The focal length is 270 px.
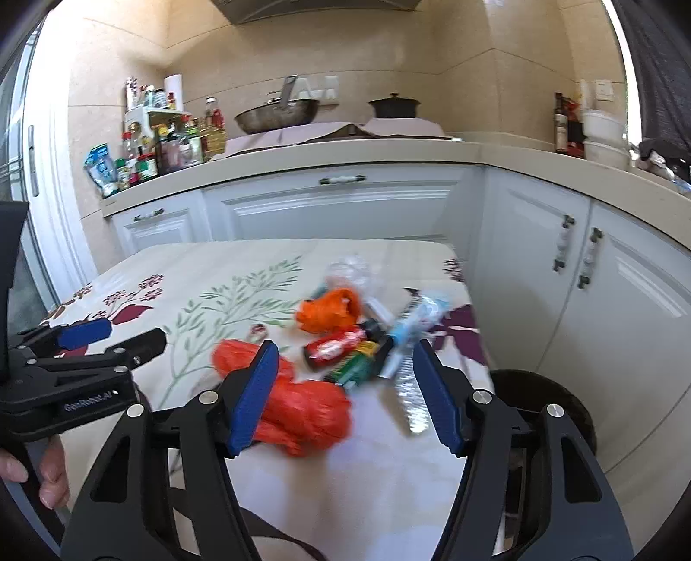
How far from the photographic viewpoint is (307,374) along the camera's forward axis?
20.8cm

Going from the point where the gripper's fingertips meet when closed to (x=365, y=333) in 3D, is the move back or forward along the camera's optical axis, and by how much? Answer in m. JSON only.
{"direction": "forward", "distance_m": 0.093}

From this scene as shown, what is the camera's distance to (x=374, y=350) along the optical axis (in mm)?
185

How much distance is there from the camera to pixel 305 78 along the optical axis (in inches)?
34.31

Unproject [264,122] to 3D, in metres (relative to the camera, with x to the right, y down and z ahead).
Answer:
(-0.271, -0.512, 0.738)

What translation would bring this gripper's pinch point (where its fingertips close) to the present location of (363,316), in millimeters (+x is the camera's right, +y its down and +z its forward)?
(16, 2, 138)

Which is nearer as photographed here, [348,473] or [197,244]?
[348,473]

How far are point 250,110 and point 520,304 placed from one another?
3.286 feet

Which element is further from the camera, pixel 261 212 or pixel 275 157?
pixel 261 212

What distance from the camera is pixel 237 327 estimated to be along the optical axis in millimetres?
267

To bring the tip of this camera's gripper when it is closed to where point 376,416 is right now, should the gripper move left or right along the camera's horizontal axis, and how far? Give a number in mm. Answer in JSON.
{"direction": "right", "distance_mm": 20}

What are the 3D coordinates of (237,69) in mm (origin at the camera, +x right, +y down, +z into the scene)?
(-507, -977, 877)

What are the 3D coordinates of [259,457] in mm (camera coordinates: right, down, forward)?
(-57, 118, 140)

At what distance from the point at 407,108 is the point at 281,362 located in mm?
947

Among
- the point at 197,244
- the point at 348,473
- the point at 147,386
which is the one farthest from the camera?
the point at 197,244

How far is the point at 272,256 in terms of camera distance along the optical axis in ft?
1.423

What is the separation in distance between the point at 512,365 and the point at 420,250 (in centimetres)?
50.3

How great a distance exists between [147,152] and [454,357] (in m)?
1.058

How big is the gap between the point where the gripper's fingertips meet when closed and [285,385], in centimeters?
4.5

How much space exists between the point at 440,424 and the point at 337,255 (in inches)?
13.77

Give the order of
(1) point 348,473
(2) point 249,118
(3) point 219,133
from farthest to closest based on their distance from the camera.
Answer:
(3) point 219,133, (2) point 249,118, (1) point 348,473

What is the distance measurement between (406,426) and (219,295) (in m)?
0.282

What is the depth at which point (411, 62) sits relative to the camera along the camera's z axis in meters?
0.917

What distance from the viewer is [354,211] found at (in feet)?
2.297

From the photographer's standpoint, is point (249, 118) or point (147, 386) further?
point (249, 118)

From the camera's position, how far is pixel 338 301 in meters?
0.234

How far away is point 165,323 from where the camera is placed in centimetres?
27.7
